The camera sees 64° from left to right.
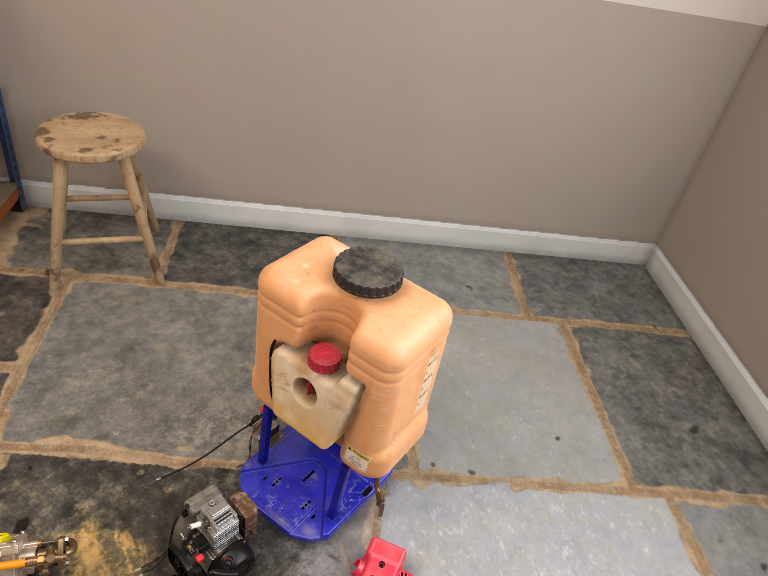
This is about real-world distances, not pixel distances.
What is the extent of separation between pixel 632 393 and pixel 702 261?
0.625 m

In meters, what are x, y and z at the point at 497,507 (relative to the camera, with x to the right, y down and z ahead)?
(0.281, 0.544, 1.534)

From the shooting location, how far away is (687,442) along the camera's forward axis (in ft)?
5.928

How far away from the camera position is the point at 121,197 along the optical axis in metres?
2.071

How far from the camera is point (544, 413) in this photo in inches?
71.26

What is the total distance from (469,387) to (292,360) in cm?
80.0

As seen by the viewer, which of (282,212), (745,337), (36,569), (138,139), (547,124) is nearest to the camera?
(36,569)

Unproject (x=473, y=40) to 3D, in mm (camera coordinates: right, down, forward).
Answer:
(285, -788, 1972)

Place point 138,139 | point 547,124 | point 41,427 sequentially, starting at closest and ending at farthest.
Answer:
point 41,427, point 138,139, point 547,124

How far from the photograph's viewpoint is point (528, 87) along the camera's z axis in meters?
2.078

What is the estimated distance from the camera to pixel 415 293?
3.854 ft

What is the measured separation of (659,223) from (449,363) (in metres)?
1.149

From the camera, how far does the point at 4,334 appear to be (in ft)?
5.674

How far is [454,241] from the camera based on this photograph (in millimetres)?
2431

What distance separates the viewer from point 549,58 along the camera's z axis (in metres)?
2.022

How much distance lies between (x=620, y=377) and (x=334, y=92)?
4.312ft

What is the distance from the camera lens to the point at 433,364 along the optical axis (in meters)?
1.208

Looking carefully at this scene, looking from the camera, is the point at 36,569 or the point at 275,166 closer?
the point at 36,569

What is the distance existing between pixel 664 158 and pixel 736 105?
27.9 cm

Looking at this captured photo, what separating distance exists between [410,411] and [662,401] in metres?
1.076

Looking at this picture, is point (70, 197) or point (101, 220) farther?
point (101, 220)

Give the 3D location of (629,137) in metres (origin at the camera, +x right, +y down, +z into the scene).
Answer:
(0.878, -0.538, 2.215)

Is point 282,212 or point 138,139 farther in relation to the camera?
point 282,212
